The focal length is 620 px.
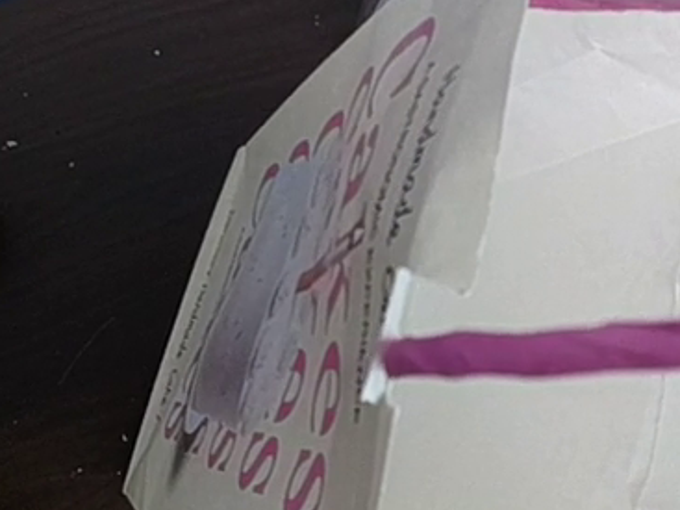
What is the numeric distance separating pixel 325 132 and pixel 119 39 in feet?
1.266

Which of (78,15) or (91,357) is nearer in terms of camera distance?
(91,357)

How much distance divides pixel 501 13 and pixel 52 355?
0.343 m

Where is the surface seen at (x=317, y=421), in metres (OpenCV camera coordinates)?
(-0.004, 0.032, 0.116)

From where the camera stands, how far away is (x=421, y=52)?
0.134 m

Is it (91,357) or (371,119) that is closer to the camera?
(371,119)

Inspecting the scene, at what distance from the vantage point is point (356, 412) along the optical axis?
0.102 meters

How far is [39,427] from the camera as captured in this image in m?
0.340

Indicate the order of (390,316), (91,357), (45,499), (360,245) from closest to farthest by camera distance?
(390,316) < (360,245) < (45,499) < (91,357)

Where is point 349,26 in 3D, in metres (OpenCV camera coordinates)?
(0.008, -0.202, 0.530)

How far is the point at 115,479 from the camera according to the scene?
337mm

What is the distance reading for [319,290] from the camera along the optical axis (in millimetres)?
137

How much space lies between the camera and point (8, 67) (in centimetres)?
45.1

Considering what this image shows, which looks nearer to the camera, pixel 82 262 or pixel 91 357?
pixel 91 357

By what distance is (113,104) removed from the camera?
1.479 ft

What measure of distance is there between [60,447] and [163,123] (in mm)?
244

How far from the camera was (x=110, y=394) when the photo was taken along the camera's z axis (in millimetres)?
358

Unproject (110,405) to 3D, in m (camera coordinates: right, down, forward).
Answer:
(-0.141, 0.090, 0.355)

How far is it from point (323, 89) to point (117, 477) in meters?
0.267

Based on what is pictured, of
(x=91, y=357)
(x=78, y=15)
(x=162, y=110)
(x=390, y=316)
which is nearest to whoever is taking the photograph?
(x=390, y=316)

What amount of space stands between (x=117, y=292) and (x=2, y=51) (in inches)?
9.92

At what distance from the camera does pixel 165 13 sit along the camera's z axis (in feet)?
1.646

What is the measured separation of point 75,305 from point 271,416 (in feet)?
0.931
